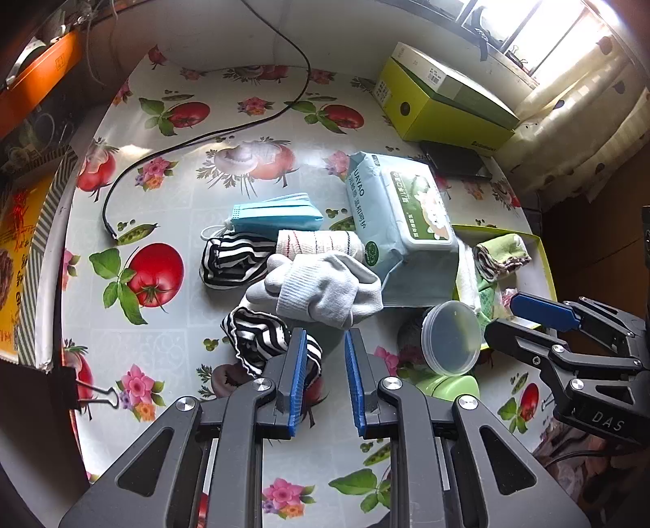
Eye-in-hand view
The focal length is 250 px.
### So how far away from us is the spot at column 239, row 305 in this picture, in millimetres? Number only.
205

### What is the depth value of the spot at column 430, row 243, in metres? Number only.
0.212

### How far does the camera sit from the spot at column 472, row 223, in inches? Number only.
13.2

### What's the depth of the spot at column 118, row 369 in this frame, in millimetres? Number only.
171

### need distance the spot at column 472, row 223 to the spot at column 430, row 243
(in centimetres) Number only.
19.0

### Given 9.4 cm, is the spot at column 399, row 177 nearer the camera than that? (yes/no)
No.

